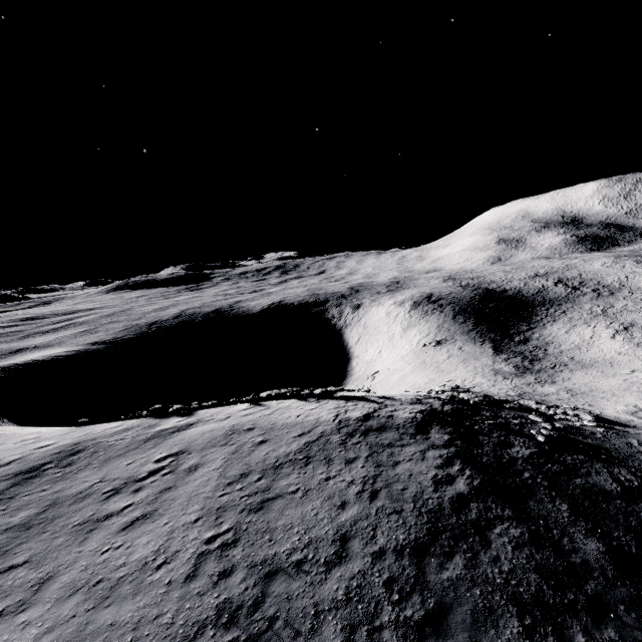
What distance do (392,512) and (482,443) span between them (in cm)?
726

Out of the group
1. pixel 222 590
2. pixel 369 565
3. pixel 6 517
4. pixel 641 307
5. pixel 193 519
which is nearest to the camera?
pixel 222 590

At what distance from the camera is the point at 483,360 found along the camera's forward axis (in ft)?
176

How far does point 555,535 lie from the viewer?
9.82 m

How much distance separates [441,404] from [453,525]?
11783 mm

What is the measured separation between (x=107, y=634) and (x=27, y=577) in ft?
12.2

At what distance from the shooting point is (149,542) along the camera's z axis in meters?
9.75

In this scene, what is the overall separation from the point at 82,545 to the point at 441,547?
10.8 meters

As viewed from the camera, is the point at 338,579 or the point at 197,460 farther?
the point at 197,460

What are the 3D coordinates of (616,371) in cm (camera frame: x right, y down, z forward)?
(3989, 684, 4334)

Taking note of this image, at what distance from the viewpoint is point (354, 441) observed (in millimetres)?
14547

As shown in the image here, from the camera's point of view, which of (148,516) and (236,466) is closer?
(148,516)

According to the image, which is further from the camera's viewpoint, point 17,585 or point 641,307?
point 641,307

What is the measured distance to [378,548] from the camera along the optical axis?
9.16 metres

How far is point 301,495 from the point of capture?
11.3m

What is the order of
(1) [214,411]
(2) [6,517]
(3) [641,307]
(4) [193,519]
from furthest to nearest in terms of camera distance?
(3) [641,307] → (1) [214,411] → (2) [6,517] → (4) [193,519]

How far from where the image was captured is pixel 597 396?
32812 mm

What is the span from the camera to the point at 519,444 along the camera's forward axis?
15695mm

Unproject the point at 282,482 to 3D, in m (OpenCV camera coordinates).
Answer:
(-1.45, 6.05, 12.07)

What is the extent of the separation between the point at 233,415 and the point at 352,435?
23.8 ft

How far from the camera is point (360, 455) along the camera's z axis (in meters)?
13.5

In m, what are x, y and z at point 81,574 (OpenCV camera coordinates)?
(-6.63, 7.02, 8.90)

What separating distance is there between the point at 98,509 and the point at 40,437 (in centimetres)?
1081
